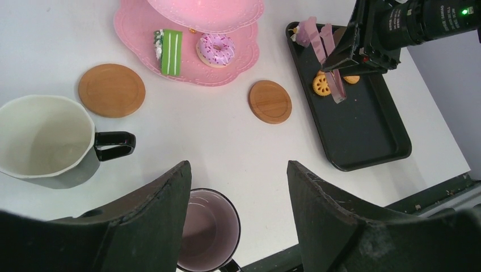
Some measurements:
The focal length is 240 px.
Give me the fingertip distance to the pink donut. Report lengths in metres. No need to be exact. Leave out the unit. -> 0.34
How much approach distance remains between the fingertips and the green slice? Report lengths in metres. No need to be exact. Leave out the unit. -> 0.27
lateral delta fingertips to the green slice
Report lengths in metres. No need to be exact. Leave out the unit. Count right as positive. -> -0.11
